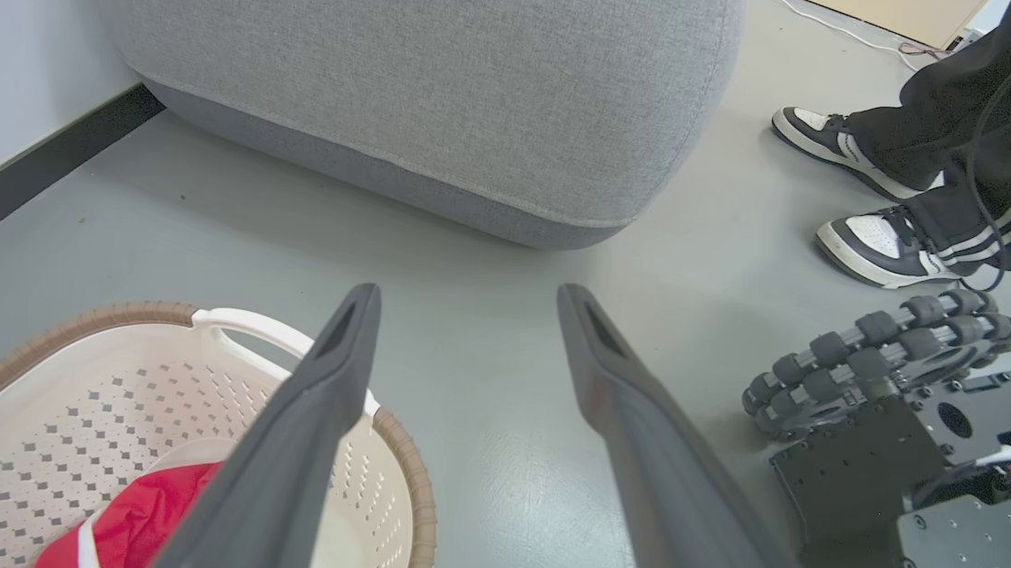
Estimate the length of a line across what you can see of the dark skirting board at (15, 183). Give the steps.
Real size ≈ 4.2 cm
Endpoints: (2, 164), (28, 201)
Size in pixels = √((28 - 2)² + (201 - 164)²) = 45 px
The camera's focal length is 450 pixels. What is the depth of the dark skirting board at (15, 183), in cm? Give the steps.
Distance from the camera = focal length · real size / size in pixels = 450 · 4.2 / 45 = 42.0 cm
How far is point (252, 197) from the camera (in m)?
0.514
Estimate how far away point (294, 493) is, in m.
0.061
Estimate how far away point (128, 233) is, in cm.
45.3
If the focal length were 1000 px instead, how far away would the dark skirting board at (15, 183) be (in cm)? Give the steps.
Distance from the camera = focal length · real size / size in pixels = 1000 · 4.2 / 45 = 93.3 cm
